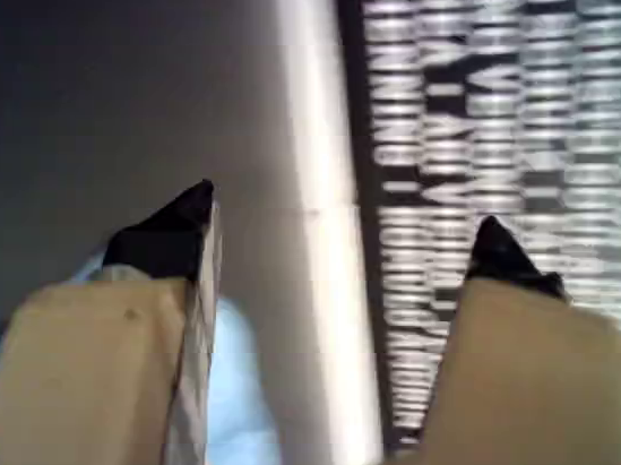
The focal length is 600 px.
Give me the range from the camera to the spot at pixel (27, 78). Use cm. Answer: Roughly 24.4 cm.
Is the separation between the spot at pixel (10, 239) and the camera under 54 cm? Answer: Yes.
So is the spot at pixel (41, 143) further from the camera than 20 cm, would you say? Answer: Yes.
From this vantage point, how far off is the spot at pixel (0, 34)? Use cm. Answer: Roughly 23.7 cm.
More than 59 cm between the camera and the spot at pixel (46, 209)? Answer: No.
